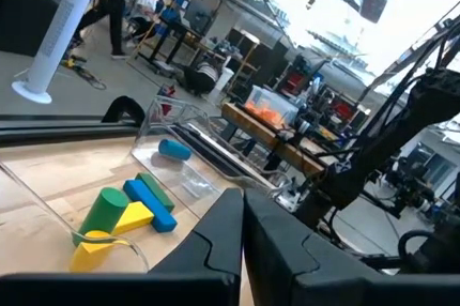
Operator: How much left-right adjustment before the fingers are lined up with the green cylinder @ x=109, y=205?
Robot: 10.7 centimeters to the left
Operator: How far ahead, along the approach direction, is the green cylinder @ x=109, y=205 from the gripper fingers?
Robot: 18.7 centimeters
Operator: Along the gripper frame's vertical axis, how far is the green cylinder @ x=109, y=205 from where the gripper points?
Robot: 10.7 centimeters down
